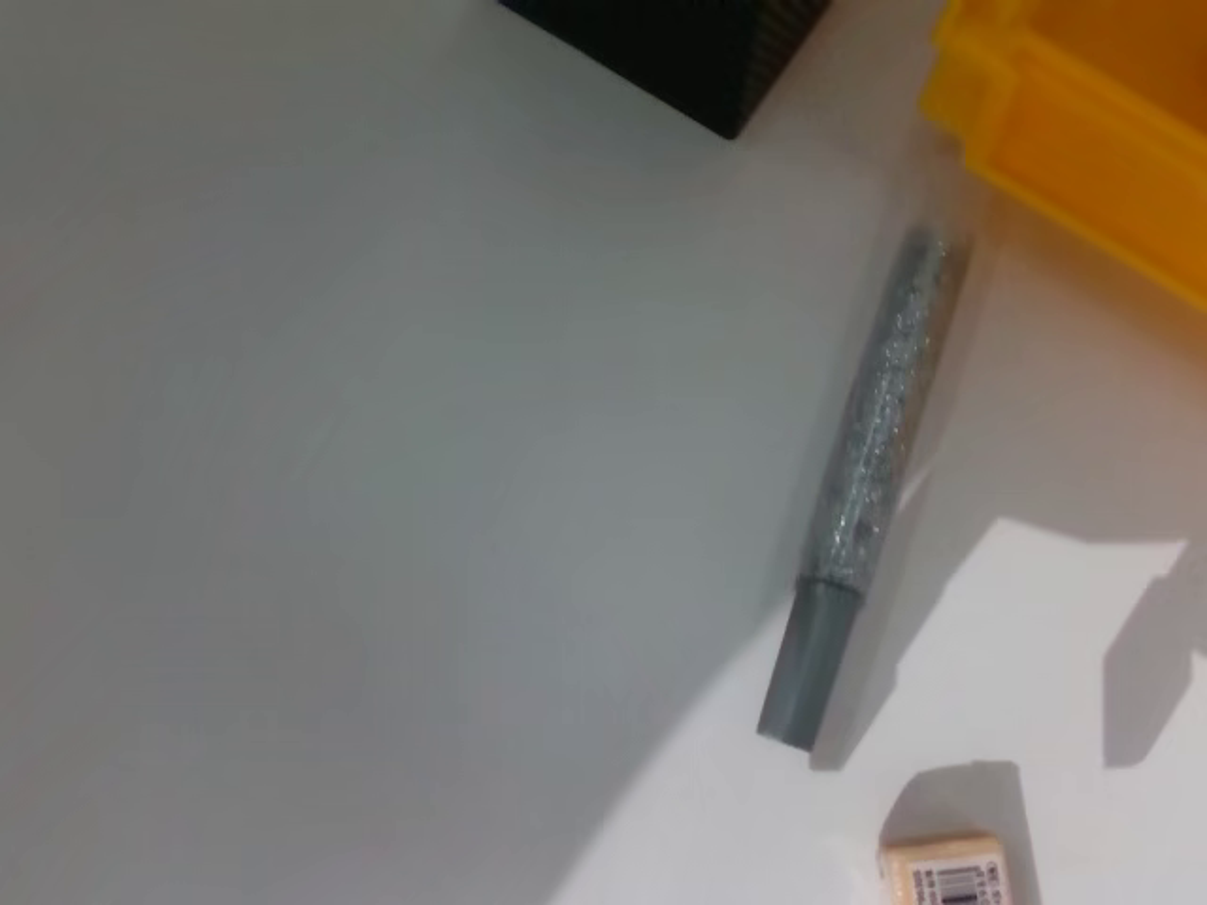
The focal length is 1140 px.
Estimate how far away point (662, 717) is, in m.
0.23
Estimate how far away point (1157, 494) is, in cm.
23.8
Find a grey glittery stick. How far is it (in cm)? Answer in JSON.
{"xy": [864, 476], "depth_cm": 23.0}
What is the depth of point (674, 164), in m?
0.26
